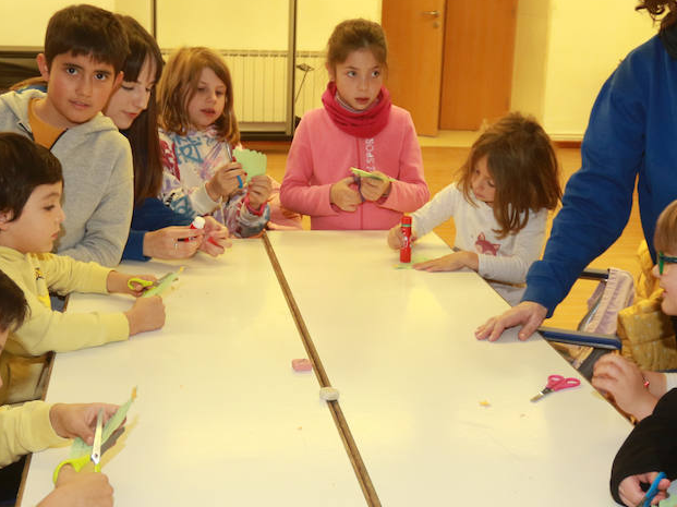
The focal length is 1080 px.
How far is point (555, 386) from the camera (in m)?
1.94
